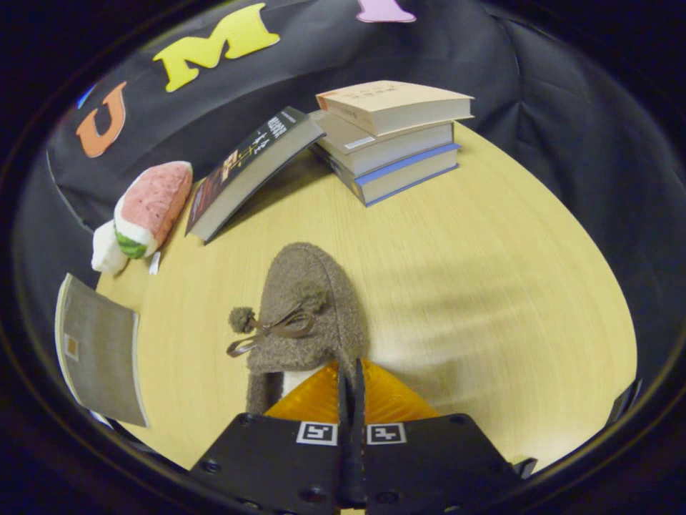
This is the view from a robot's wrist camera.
(1) What's the camera depth reading for the spot at pixel x=268, y=208 in mm? Say it as you would aloud.
Solution: Three hundred forty-nine millimetres
(2) What's the camera depth reading for the spot at pixel x=462, y=171 in mm? Say it as you would aloud.
Solution: Two hundred ninety-three millimetres
(3) What's the camera depth reading for the pale wooden table at x=482, y=286 in mm? Say it as you would aloud.
Solution: One hundred eighty-four millimetres
(4) What's the camera depth reading for the dark book at x=250, y=171 in mm? Say it as you would aloud.
Solution: Two hundred seventy-three millimetres
